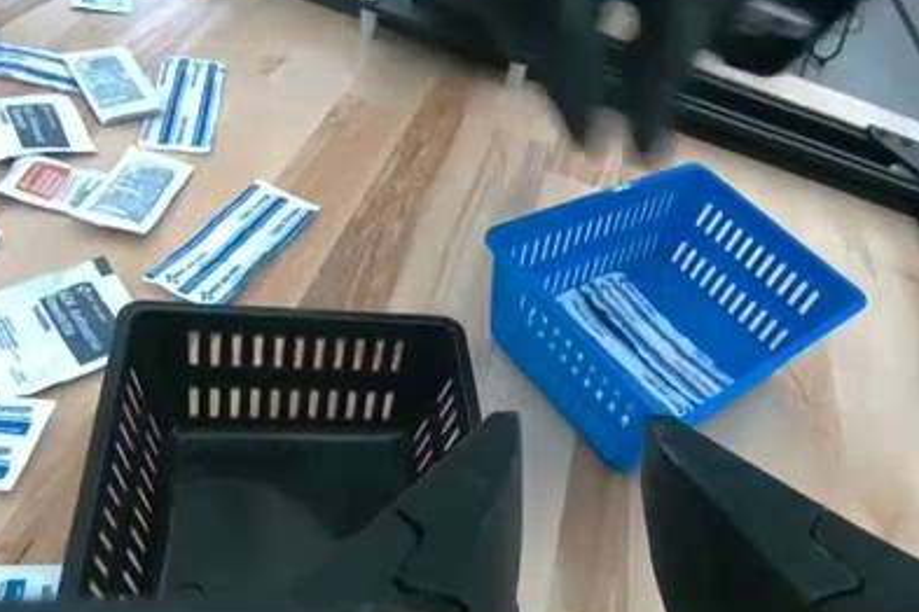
Suppose the small white packet at (8, 127) moved straight down the image without any sideways drift. Would it end up in the left half of the frame?
Answer: Yes
If the blue basket at (747, 290) gets towed away from the middle of the image, which side goes first, right or left?
Answer: Right
